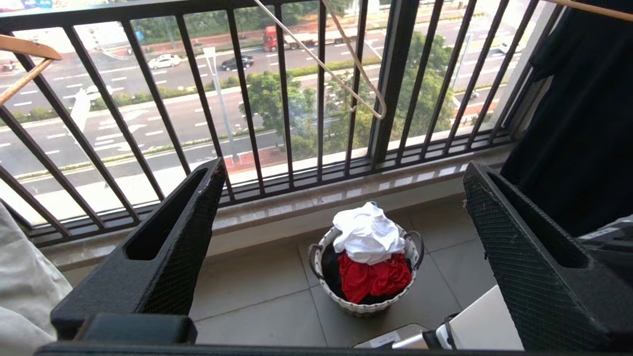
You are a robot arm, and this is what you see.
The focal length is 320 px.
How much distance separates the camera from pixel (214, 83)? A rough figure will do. 1.0 metres.
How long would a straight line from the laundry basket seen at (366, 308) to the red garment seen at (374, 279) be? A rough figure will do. 0.1 metres.
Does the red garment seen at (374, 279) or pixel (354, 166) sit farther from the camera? Pixel (354, 166).
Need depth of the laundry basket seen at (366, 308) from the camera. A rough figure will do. 1.1 metres.
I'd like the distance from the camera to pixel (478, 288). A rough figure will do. 1.5 metres.
